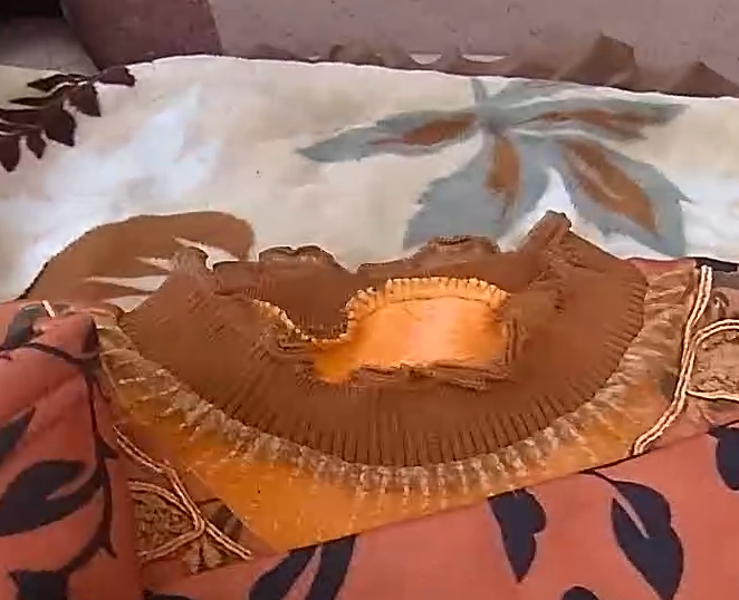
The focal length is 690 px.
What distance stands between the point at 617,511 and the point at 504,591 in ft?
0.13

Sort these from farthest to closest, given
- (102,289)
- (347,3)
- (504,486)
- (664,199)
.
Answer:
(347,3) → (664,199) → (102,289) → (504,486)

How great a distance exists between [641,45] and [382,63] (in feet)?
0.50

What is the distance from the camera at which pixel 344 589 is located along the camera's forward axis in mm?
152

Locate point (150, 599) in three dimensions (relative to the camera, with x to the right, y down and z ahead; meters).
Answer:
(-0.051, 0.071, 0.146)

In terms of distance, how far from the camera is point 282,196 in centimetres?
25.6

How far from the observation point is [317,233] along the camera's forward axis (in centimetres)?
24.8

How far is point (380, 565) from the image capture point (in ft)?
0.52

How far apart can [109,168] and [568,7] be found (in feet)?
0.86

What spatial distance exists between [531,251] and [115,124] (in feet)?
0.60

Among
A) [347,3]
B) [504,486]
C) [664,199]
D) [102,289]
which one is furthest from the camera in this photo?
[347,3]

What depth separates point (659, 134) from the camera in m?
0.29

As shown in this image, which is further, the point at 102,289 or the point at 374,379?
the point at 102,289

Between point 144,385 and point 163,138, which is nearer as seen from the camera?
point 144,385

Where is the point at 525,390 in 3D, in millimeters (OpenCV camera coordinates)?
(46, 24, 195)

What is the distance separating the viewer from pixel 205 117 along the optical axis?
11.17 inches

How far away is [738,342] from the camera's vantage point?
0.678 feet

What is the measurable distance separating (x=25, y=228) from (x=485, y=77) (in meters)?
0.22

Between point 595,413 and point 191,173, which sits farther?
point 191,173

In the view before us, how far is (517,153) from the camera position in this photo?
276 millimetres

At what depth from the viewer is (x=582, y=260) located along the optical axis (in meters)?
0.23

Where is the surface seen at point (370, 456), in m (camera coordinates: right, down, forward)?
(0.001, 0.041, 0.180)
